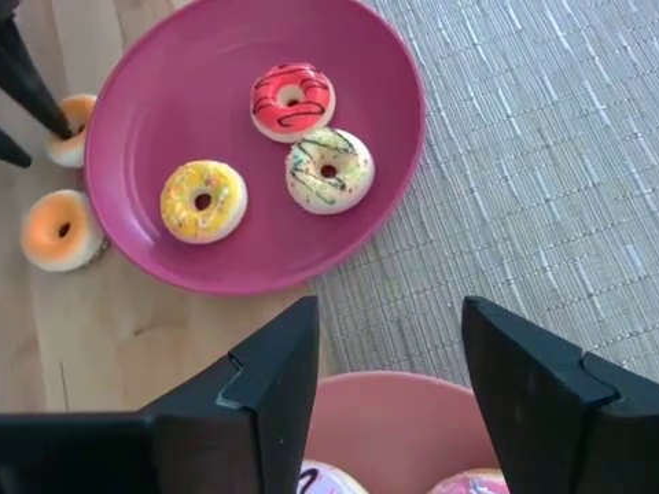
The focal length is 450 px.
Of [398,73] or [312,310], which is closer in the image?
[312,310]

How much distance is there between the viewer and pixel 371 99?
0.860 feet

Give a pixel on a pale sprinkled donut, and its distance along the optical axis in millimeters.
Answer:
(330, 170), 248 millimeters

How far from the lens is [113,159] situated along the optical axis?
27.3cm

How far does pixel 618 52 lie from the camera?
0.833ft

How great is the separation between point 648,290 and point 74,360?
31.2cm

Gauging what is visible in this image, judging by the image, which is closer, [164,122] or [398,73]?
[398,73]

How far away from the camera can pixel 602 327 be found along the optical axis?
21.5cm

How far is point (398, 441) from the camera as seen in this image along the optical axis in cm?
20.7

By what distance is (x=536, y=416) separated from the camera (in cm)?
7.2

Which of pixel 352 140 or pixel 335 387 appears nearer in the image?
pixel 335 387

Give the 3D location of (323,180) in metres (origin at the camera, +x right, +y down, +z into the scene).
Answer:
(-0.003, -0.035, 0.236)

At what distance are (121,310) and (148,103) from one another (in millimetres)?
129

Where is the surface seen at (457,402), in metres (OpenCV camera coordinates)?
(0.056, 0.068, 0.193)

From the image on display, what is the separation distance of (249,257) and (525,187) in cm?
15.8

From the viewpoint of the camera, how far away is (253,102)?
0.855ft

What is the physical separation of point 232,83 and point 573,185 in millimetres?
213

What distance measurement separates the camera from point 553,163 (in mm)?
242
